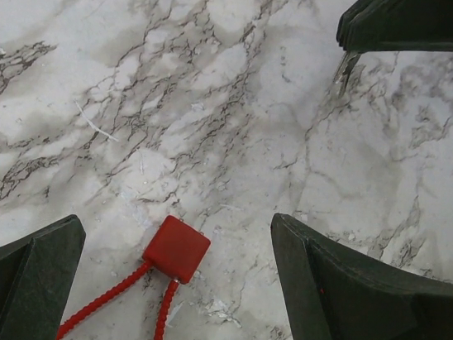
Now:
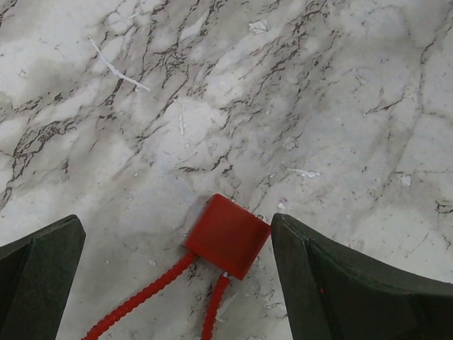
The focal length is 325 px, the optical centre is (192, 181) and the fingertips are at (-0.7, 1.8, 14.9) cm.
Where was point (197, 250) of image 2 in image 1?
[154, 258]
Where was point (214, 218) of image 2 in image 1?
[167, 232]
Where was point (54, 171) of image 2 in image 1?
[36, 195]
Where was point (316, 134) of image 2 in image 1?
[239, 181]
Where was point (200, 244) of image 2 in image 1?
[156, 253]
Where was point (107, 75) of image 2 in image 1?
[87, 128]
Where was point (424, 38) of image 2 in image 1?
[306, 124]
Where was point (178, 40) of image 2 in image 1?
[141, 110]
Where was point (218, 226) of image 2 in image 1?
[171, 239]
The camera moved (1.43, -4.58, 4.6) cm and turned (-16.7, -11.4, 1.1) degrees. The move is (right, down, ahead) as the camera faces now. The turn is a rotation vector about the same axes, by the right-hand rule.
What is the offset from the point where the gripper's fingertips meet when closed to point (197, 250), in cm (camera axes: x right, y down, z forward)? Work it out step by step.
Same point in image 1: (154, 258)
Lens distortion: small
Without the rotation = (154, 258) rotated by (16.7, 11.4, -1.1) degrees = (220, 162)
Shift in y = 162 - 250 = -88 px
Pixels from centre = 162 - 181 = -19 px
Depth = (focal length × move down - pixels from centre × move ahead) / shift = (325 × (-4.58) - (-19) × 4.6) / (-88) = (-1488.5 - (-87.4)) / (-88) = -1401.1 / (-88) = 15.9 cm
Right of the camera = (x - centre x) × depth / focal length = (197 - 192) × 15.9 / 325 = 0.2 cm
Down from the camera = (y - centre y) × depth / focal length = (250 - 181) × 15.9 / 325 = 3.4 cm
From the fingertips = (right, down, depth) - fingertips = (0.2, 3.4, 15.9) - (-0.7, 1.8, 14.9) = (0.9, 1.6, 1.0) cm
Between the fingers? maybe
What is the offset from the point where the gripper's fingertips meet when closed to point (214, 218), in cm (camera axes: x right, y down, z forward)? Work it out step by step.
Same point in image 1: (167, 232)
Lens distortion: small
Without the rotation = (167, 232) rotated by (16.7, 11.4, -1.1) degrees = (232, 136)
Shift in y = 136 - 218 = -82 px
Pixels from centre = 136 - 181 = -45 px
Depth = (focal length × move down - pixels from centre × move ahead) / shift = (325 × (-4.58) - (-45) × 4.6) / (-82) = (-1488.5 - (-207)) / (-82) = -1281.5 / (-82) = 15.6 cm
Right of the camera = (x - centre x) × depth / focal length = (214 - 192) × 15.6 / 325 = 1.1 cm
Down from the camera = (y - centre y) × depth / focal length = (218 - 181) × 15.6 / 325 = 1.8 cm
From the fingertips = (right, down, depth) - fingertips = (1.1, 1.8, 15.6) - (-0.7, 1.8, 14.9) = (1.8, 0.0, 0.7) cm
Between the fingers? yes
